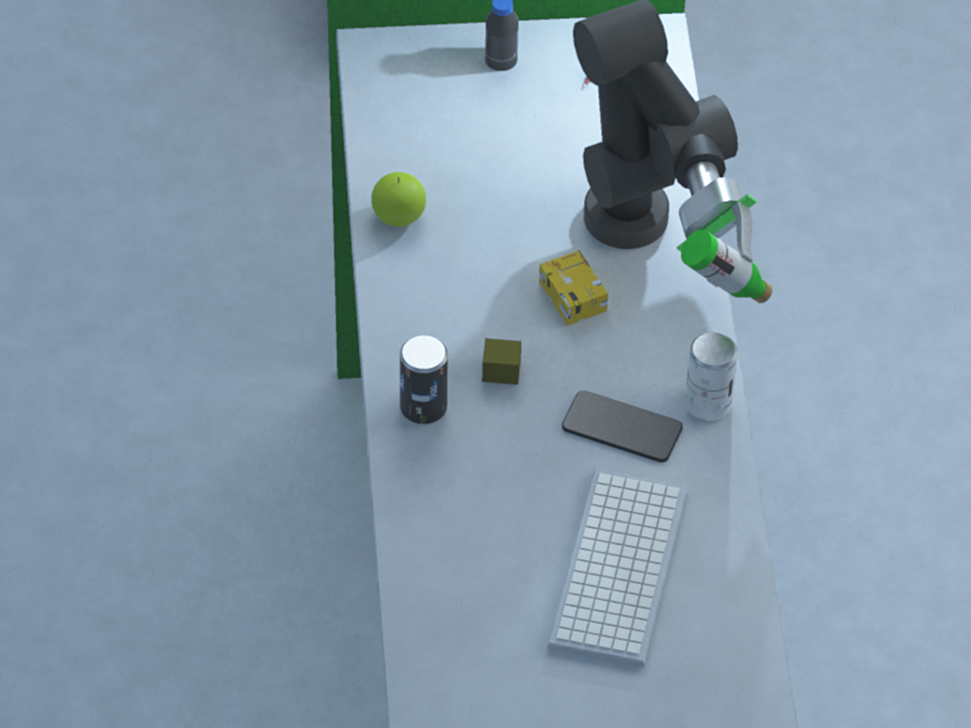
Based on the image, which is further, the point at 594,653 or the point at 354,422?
the point at 354,422

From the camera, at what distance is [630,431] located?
16.805ft

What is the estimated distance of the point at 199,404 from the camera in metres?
6.336

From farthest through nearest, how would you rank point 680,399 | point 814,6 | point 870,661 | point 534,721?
point 814,6 > point 870,661 > point 680,399 > point 534,721

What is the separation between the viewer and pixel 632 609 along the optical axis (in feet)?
16.146

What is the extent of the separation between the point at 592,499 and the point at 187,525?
1.305 metres

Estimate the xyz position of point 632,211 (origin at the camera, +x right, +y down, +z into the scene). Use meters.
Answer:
(0.212, -0.219, 5.317)

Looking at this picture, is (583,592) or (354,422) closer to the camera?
(583,592)

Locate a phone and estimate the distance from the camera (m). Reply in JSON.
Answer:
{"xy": [622, 426], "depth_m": 5.128}

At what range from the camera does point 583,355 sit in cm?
521.8

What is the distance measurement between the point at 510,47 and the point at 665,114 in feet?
1.420

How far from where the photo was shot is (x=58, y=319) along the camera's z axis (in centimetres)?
645.1

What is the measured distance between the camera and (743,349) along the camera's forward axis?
6431mm

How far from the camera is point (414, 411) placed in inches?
201.27

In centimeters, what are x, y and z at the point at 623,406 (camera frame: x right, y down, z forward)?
(19.2, 5.9, 515.1)

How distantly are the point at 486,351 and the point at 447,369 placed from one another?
10.5 centimetres

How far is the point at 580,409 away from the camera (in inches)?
202.62

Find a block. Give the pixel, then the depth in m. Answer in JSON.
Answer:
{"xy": [502, 361], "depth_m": 5.152}

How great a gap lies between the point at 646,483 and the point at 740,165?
5.735 feet
